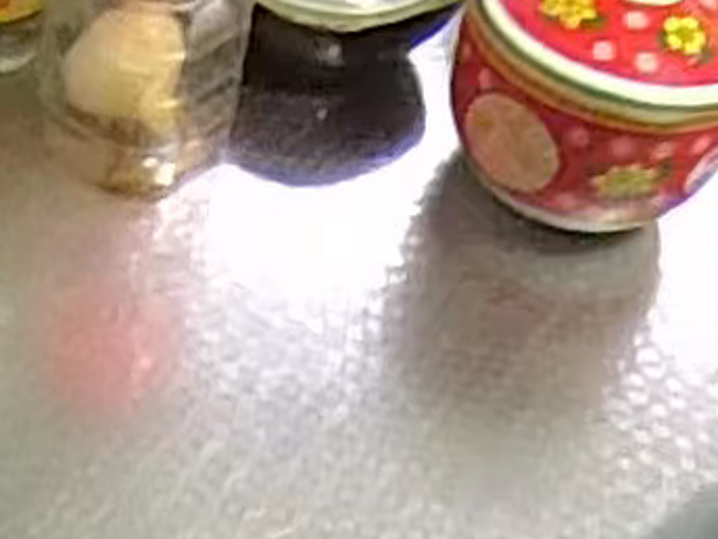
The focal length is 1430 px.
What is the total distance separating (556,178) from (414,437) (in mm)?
126

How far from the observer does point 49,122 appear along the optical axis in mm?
598

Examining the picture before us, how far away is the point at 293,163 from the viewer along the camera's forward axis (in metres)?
0.657

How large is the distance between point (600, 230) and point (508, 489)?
0.452ft

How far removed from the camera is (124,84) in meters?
0.596

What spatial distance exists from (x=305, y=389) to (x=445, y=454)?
5.7cm

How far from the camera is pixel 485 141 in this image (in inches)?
23.86

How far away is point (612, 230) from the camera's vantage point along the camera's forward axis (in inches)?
24.65

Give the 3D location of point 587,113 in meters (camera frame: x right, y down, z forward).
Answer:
(0.088, -0.060, 0.566)

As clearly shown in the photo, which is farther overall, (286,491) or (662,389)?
(662,389)

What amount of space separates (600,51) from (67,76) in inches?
8.53

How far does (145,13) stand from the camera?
57.0cm

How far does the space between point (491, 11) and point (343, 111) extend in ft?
0.409

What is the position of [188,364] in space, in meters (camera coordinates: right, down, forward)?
(-0.065, 0.037, 0.548)

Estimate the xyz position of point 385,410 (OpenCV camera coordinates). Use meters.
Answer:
(0.009, 0.054, 0.555)

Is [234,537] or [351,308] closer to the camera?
[234,537]

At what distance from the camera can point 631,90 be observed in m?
0.556

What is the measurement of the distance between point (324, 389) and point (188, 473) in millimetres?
68

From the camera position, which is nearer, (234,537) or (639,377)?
(234,537)

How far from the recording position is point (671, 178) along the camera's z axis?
599mm

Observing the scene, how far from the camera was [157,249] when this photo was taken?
58.7cm
